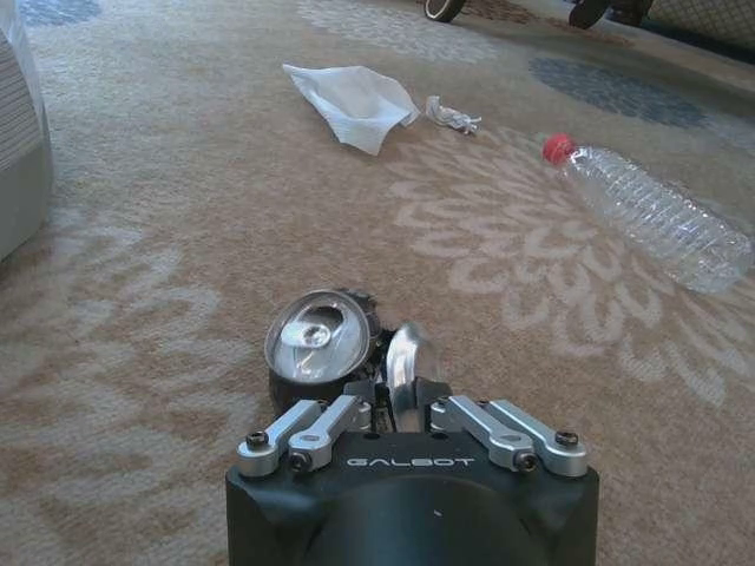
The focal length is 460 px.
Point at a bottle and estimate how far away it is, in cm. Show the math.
Location: (651, 211)
Edges: (545, 143), (737, 277)
Size in the image = sqrt((737 - 545)^2 + (277 - 143)^2) = 234 px
Actual size: about 23.6 cm
Distance = focal length * actual size / size in the image = 460 * 23.6 / 234 = 46.4 cm
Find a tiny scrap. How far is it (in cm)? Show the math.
Location: (454, 114)
Edges: (426, 103), (476, 129)
Size in the image = sqrt((476 - 426)^2 + (129 - 103)^2) = 56 px
Actual size: about 7.3 cm
Distance = focal length * actual size / size in the image = 460 * 7.3 / 56 = 60.0 cm
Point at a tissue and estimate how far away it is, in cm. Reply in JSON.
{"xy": [352, 105], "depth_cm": 53.4}
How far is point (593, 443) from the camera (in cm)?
26.1
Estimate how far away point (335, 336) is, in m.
0.214
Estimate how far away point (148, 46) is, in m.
0.630
